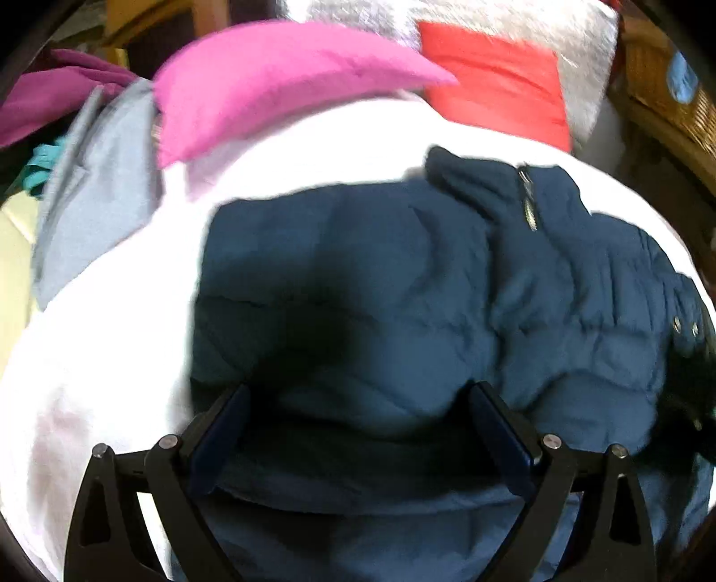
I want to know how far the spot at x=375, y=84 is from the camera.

around 25.4 centimetres

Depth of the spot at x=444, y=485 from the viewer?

around 8.3 centimetres

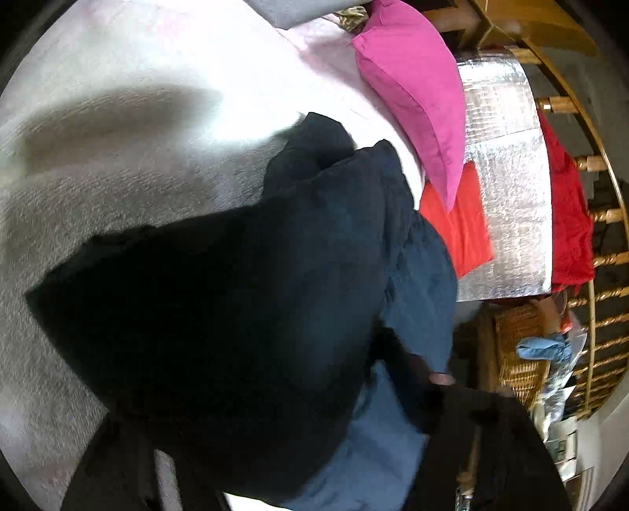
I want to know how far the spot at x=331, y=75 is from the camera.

around 28.0 centimetres

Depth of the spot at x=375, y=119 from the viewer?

around 33.2 centimetres

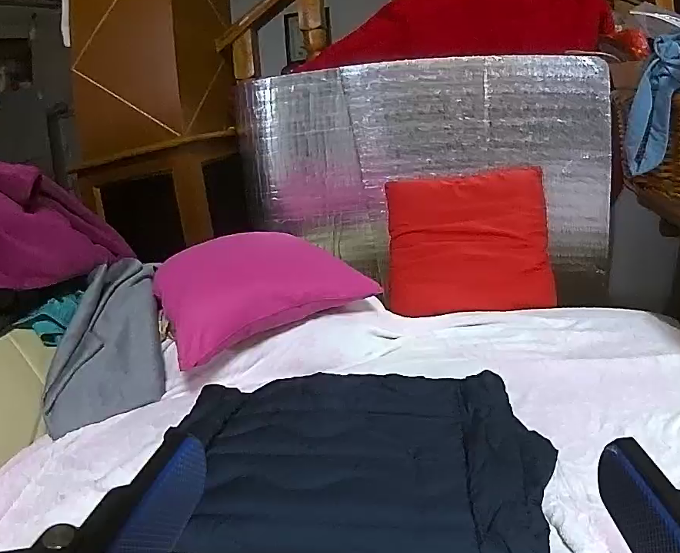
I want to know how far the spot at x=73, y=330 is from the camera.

around 81.1 centimetres

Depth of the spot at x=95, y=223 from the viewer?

around 103.6 centimetres

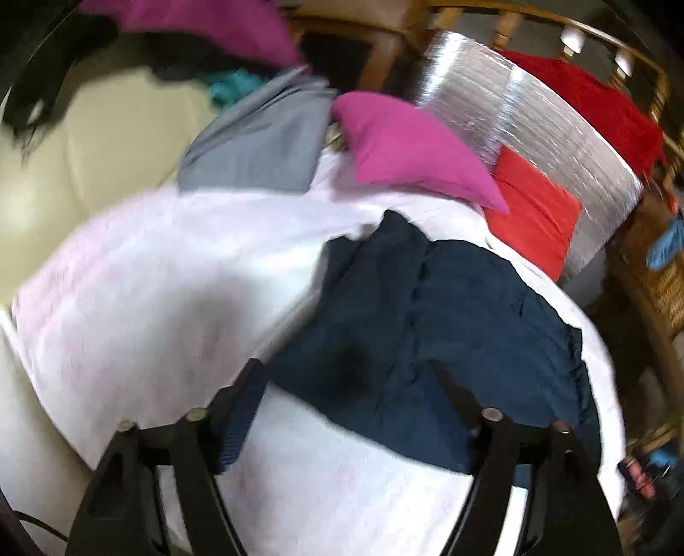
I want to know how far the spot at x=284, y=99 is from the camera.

around 45.0 centimetres

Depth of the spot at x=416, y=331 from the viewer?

around 23.0 centimetres

